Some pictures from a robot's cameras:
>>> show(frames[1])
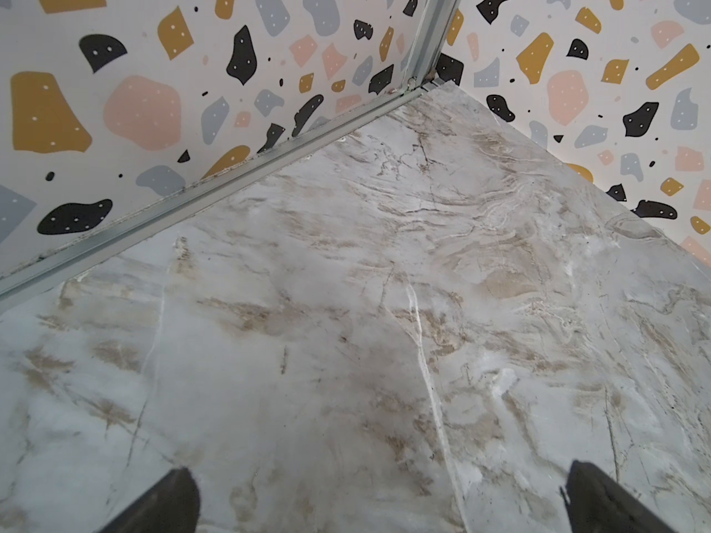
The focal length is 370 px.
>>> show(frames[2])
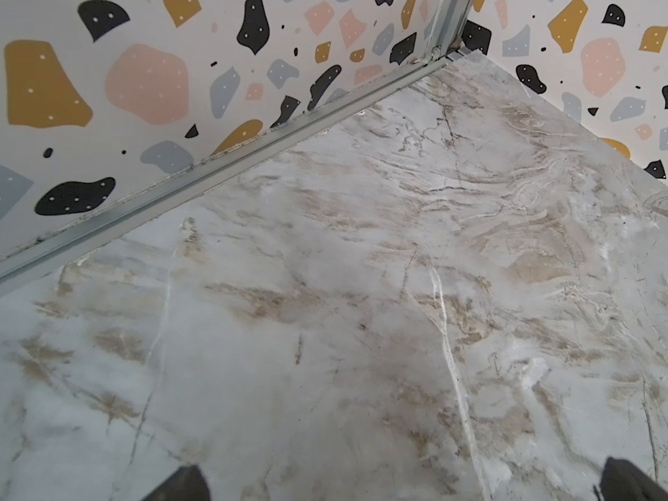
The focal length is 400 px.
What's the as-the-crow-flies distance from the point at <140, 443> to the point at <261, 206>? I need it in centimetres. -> 14.9cm
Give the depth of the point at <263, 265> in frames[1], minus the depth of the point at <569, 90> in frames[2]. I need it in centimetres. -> -19.7cm
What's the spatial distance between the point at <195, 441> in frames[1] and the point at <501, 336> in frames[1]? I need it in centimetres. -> 21.7cm
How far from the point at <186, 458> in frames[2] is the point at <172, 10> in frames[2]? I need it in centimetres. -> 24.9cm
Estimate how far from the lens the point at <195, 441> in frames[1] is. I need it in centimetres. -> 20.0cm
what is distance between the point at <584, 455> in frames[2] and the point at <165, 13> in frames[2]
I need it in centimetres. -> 37.0cm
